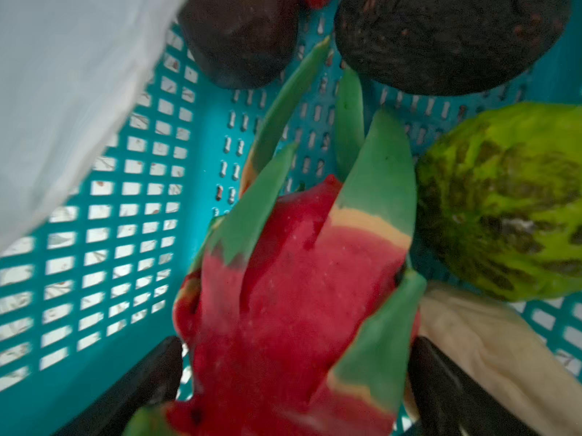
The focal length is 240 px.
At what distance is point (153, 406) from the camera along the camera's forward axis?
0.236 ft

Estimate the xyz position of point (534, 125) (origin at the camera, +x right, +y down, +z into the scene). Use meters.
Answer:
(0.081, -0.029, 0.078)

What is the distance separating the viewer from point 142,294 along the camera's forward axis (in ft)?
0.539

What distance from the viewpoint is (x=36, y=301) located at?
0.380ft

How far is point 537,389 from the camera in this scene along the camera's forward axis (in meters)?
0.081

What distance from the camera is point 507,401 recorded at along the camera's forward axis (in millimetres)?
80

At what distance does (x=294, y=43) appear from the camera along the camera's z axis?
144 mm

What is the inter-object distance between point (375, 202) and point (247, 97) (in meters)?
0.123

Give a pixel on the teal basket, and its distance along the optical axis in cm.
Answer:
(83,264), 13.0 cm

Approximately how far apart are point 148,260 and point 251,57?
0.436 feet

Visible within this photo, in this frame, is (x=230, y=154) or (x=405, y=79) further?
(x=230, y=154)

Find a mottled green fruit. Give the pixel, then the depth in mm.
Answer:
(528,204), 77 mm

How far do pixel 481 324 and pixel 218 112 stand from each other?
180 millimetres

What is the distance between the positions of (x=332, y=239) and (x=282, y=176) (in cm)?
2.8

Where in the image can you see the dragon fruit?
(291, 282)

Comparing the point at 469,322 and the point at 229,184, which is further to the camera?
the point at 229,184

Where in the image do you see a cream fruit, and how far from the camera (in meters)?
(498, 347), 0.090 meters

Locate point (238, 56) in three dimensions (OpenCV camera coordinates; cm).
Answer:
(-2.8, -8.1, 12.9)

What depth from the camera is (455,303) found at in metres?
0.106

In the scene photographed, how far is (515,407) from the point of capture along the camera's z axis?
7.9 centimetres
